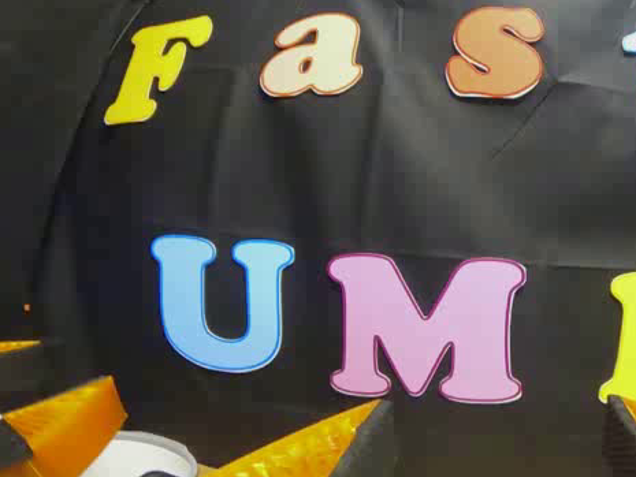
[request] Report the depth value at the point at column 431, row 185.
Options: 39cm | 85cm
[reply] 85cm
[request] How far is the point at column 550, row 245 from me, looking through this camera?
Options: 39cm | 76cm | 150cm | 20cm
[reply] 76cm
[request] In three-dimensional space, how far apart are the point at column 521, row 275 and the point at column 234, row 160?
Options: 33cm | 71cm | 7cm | 15cm
[reply] 71cm
[request] Need depth of the point at column 456, row 204 from the camera.
Options: 123cm | 83cm
[reply] 83cm
[request] In this image, is the point at column 521, row 275 over 100cm away from the camera?
Options: No | Yes
[reply] No
[request] Find the distance between the point at column 234, row 160 and the camera.
Options: 160cm | 104cm
[reply] 104cm
